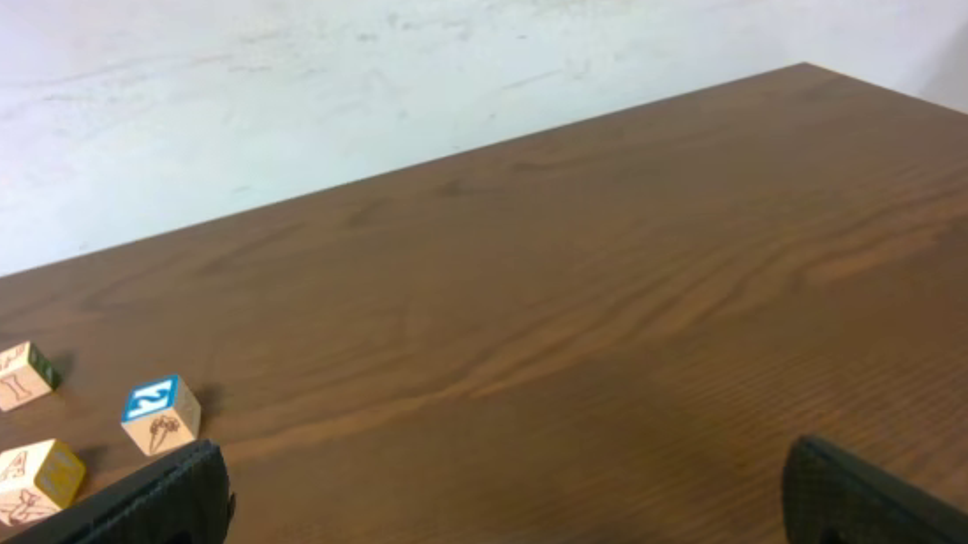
How far across, left or right, is the plain wood block @ (34,477) from the jaws? (in centimetres) A rough figure will do. Use a full sentence.
Answer:
The arm's lateral step to align the jaws with the plain wood block @ (34,477) is 24 centimetres to the left.
how far in front of the tool tip is the plain wood block @ (34,477), along the approach
(in centimetres) A rough figure will do. Use a full sentence.
Answer:
The approach-axis offset between the TCP and the plain wood block @ (34,477) is 15 centimetres.
